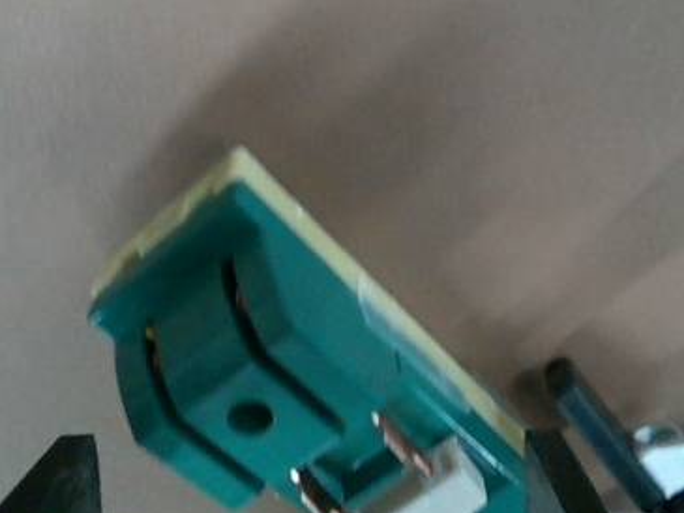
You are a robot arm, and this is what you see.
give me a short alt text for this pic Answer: Close-up of a green part with a pale yellow edge and coppery prongs on a plain beige-grey surface, with dark gripper tips at the edges.
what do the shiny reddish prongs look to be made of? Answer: Copper or a copper-coloured metal
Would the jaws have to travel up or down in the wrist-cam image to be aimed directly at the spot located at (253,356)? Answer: up
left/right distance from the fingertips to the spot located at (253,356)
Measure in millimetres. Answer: left by 9 mm
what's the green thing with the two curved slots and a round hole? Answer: It looks like a moulded electrical part, maybe a socket or connector housing, with metal contacts.
